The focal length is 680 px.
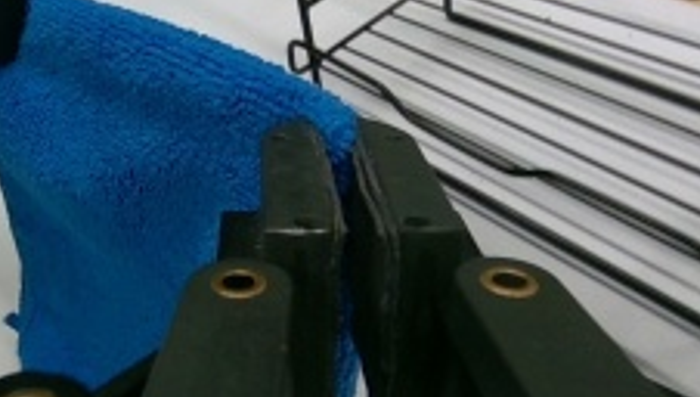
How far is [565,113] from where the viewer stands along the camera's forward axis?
0.330 metres

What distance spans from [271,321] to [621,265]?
0.235 m

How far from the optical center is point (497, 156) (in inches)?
12.43

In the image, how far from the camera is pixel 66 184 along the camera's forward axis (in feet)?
0.553

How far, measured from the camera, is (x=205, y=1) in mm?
440

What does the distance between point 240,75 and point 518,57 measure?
0.862ft

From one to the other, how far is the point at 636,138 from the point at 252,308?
0.287 m

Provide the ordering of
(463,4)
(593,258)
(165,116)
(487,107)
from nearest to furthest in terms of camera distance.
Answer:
(165,116) < (593,258) < (487,107) < (463,4)

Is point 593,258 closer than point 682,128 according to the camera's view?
Yes

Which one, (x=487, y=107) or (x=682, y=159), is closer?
(x=682, y=159)

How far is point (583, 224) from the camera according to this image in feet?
0.937

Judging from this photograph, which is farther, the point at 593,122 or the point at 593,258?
the point at 593,122

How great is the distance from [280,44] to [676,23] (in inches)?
8.48

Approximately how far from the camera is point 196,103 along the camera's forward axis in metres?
0.144

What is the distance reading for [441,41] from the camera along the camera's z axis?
381mm

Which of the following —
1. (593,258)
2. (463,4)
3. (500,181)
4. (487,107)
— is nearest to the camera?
(593,258)

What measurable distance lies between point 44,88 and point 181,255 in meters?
0.061

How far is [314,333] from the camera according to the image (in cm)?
7.5

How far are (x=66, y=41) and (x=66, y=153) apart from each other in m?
0.029

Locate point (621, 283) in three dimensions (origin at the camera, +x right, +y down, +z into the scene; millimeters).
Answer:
(99, 30, 265)

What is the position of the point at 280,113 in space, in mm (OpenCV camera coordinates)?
(-13, -16, 124)

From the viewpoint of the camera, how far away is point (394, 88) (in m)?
0.356

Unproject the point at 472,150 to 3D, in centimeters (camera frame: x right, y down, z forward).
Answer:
(5.6, -2.3, 32.0)
